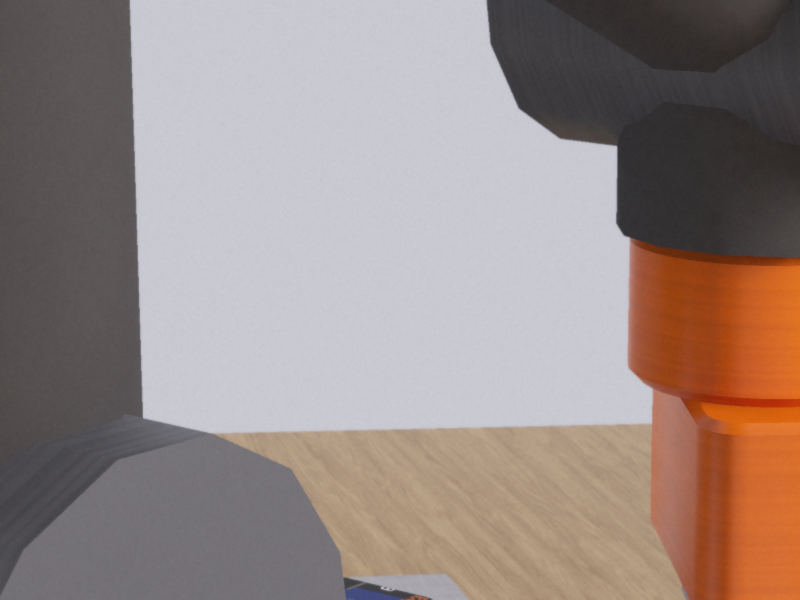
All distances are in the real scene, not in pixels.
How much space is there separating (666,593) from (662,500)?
3.714m

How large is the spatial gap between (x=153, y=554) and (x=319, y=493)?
4.534m

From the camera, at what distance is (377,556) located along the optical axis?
456.1 centimetres

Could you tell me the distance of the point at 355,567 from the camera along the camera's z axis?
449.1 centimetres

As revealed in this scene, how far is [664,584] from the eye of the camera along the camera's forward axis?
4461mm

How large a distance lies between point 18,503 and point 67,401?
0.078 ft

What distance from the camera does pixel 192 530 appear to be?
0.438 m

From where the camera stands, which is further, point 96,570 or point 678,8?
point 678,8

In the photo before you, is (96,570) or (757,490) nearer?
(96,570)

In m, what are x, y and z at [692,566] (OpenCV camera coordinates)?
(0.075, 0.069, 0.688)

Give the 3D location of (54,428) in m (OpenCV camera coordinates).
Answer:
(-0.056, 0.021, 0.432)

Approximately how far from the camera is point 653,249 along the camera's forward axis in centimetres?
69.4

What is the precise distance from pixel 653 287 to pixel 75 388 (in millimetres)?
285

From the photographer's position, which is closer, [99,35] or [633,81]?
[99,35]

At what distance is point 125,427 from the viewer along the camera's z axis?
441 mm

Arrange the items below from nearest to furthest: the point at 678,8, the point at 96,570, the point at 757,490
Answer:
the point at 96,570 < the point at 678,8 < the point at 757,490

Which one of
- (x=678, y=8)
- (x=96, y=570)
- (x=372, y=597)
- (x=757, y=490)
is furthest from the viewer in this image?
(x=372, y=597)

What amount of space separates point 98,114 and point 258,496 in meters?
0.071

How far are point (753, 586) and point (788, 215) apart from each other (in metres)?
0.094

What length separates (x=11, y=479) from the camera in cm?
42.3

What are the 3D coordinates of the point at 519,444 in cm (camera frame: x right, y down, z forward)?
(24.1, 29.2, 538.2)

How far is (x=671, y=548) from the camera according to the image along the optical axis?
72.5 centimetres

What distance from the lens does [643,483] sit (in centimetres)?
511.3
